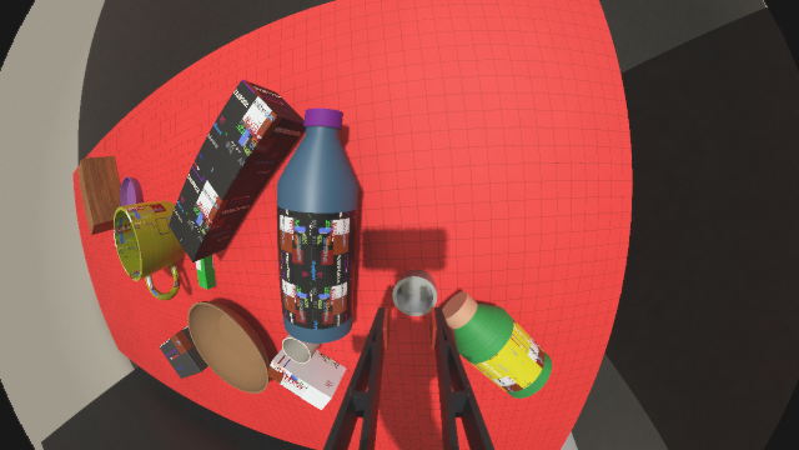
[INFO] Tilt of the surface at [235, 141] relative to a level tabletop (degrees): 0
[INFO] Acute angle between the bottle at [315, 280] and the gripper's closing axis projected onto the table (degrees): 84
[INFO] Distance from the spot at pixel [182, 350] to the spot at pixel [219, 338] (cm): 7.8
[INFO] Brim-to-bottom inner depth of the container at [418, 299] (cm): 1.8
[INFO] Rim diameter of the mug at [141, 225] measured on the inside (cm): 8.9
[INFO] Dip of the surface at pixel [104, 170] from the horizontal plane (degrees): 90
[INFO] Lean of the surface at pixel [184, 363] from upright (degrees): 90
